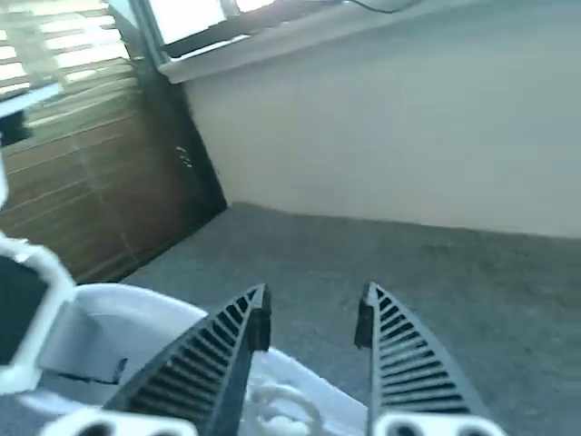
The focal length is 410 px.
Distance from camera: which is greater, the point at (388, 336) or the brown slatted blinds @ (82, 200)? the brown slatted blinds @ (82, 200)
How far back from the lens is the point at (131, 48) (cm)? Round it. approx. 66 centimeters
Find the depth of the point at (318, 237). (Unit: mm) approx. 550 millimeters
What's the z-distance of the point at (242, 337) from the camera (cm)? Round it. approx. 11 centimeters
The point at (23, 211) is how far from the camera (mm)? approx. 571 millimeters
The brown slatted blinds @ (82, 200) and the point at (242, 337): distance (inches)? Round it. approx. 24 inches
